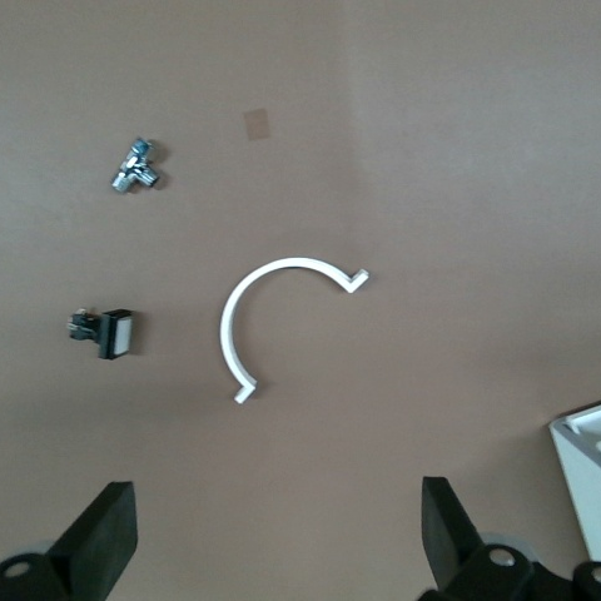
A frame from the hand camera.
how far forward along the gripper's pointing direction is the curved strip at (351, 284) relative to the finger tips
Measure in mm.

354 mm.

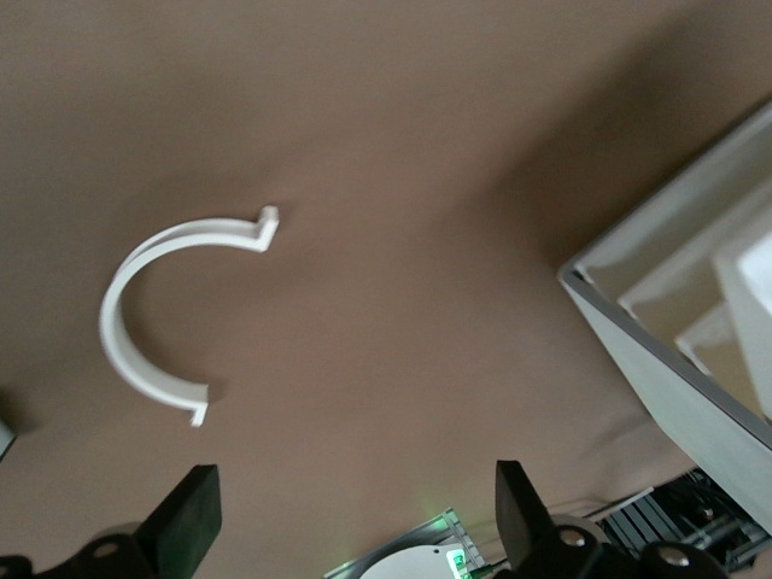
how far forward along the gripper's pointing direction is the curved strip at (167, 389) relative to the finger tips
Measure in mm.

211 mm.

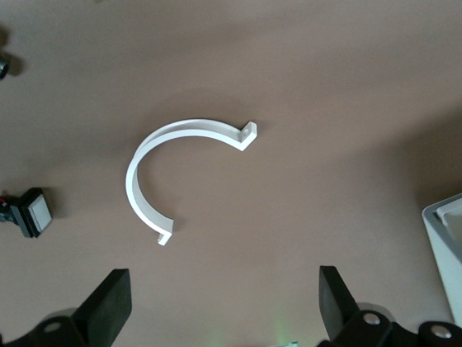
how far forward along the gripper's pointing direction is the curved strip at (208, 128) relative to the finger tips
Measure in mm.

185 mm.

